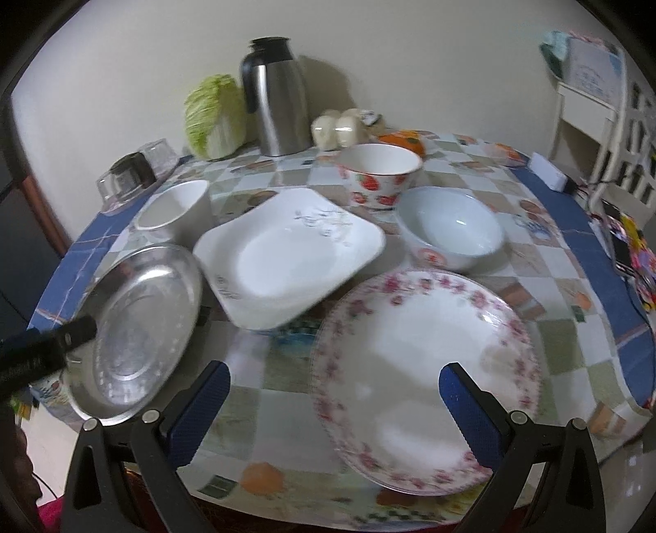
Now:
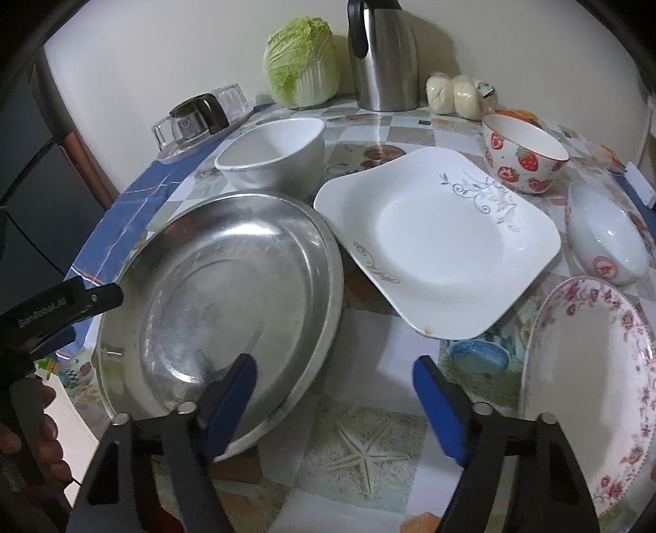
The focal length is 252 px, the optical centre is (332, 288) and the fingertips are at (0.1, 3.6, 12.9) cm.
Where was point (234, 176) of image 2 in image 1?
[148, 234]
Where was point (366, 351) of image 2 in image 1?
[221, 347]
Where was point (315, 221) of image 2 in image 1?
[191, 264]
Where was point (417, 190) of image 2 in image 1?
[276, 227]
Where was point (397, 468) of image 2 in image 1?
[242, 426]
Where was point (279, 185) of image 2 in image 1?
[177, 238]
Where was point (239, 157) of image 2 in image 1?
[154, 217]
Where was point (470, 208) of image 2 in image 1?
[314, 234]
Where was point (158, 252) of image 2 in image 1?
[101, 294]
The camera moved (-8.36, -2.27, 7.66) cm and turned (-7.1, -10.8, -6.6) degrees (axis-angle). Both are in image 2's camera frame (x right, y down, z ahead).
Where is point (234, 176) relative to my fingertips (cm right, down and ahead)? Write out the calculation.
In image 1: (148, 234)
Lens distortion: too large to triangulate
Depth by eye ≈ 20.6 cm
Right of the camera ≈ -9.1 cm
Down from the camera ≈ -10.5 cm
Offset = (right, down, depth) - fingertips = (-9.1, -10.5, 20.6) - (0.1, 3.6, 12.9) = (-9.2, -14.1, 7.7) cm
Between the fingers? no
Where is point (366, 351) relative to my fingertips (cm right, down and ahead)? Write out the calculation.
In image 1: (221, 347)
Lens distortion: too large to triangulate
Depth by eye ≈ 15.4 cm
Right of the camera = (x - centre x) · depth / focal length = (366 - 332) · 15.4 / 252 = 2.1 cm
Down from the camera = (y - centre y) · depth / focal length = (351 - 288) · 15.4 / 252 = 3.9 cm
Offset = (right, down, depth) - fingertips = (2.1, 3.9, 15.4) - (0.1, 3.6, 12.9) = (2.0, 0.3, 2.5) cm
Between the fingers? no
